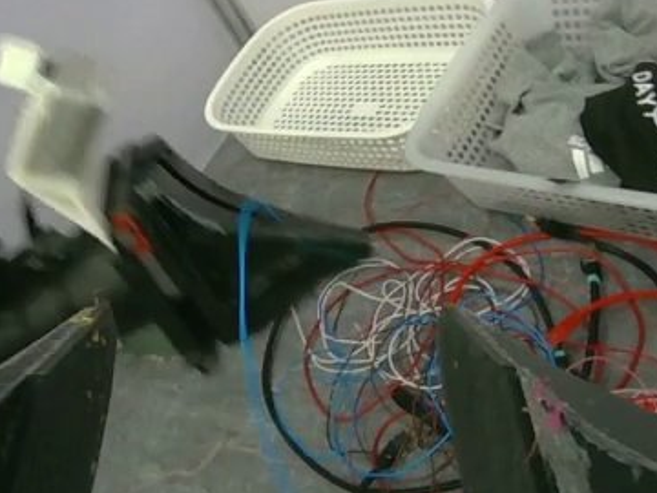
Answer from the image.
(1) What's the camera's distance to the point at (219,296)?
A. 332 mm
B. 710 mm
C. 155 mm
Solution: A
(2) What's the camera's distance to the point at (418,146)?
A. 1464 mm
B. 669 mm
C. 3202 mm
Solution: B
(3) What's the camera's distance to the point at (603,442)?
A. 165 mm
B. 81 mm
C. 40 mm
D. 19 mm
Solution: B
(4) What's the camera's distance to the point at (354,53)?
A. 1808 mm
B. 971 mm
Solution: B
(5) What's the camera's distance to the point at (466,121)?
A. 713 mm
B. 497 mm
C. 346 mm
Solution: A
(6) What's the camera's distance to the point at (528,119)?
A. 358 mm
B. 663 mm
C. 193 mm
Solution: B
